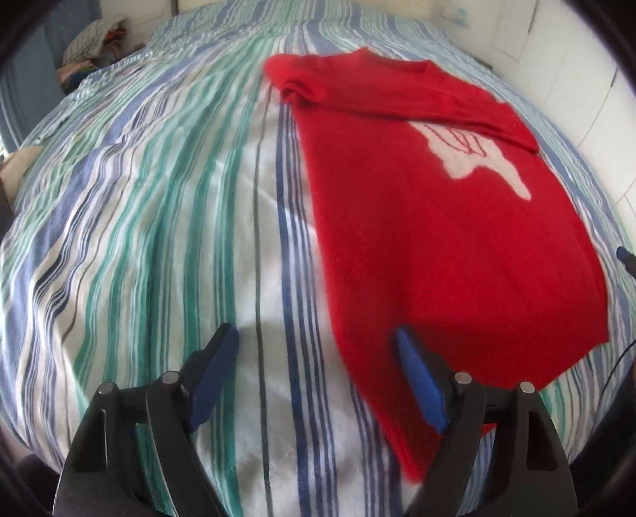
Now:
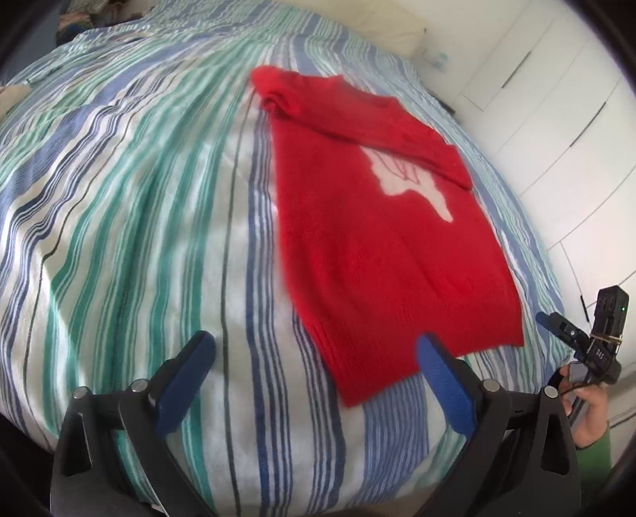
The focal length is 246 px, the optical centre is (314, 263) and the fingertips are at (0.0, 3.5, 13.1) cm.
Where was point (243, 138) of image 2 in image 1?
[262, 144]
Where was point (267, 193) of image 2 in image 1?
[301, 210]
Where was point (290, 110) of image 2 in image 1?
[315, 97]
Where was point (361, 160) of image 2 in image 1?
[413, 139]
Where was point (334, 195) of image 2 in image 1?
[388, 193]
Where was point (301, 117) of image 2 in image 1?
[330, 103]
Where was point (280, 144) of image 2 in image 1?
[309, 140]
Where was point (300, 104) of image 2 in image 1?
[326, 88]
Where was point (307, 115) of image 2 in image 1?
[336, 99]
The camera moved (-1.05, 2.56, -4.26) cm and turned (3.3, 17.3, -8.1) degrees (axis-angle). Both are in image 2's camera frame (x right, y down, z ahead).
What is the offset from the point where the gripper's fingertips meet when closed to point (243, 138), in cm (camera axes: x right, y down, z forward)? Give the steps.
In image 1: (262, 144)
Lens distortion: too large to triangulate
Depth ≈ 20.1 cm
Right of the camera ≈ -6.6 cm
Down from the camera ≈ -11.7 cm
Offset = (right, down, depth) - fingertips = (-6.6, -11.7, 20.1) - (0.0, 3.5, 13.1) = (-6.6, -15.2, 7.0) cm
Between the fingers? no
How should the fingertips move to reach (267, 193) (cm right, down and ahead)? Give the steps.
In image 1: (301, 210)
Lens distortion: small
With the camera's turn undone = (301, 210) rotated by (-3.3, -17.3, 8.1) degrees = (231, 215)
Disparity in x = 231 - 267 = -36 px
Pixels from centre = 231 - 314 = -83 px
Depth = (focal length * move right - pixels from centre * move ahead) / disparity = (246 * (-1.05) - (-83) * (-4.26)) / (-36) = (-258.3 - 353.58) / (-36) = -611.88 / (-36) = 17.0 cm
Right of the camera ≈ -3.4 cm
Down from the camera ≈ -5.1 cm
Offset = (right, down, depth) - fingertips = (-3.4, -5.1, 17.0) - (0.0, 3.5, 13.1) = (-3.4, -8.6, 3.9) cm
Between the fingers? no
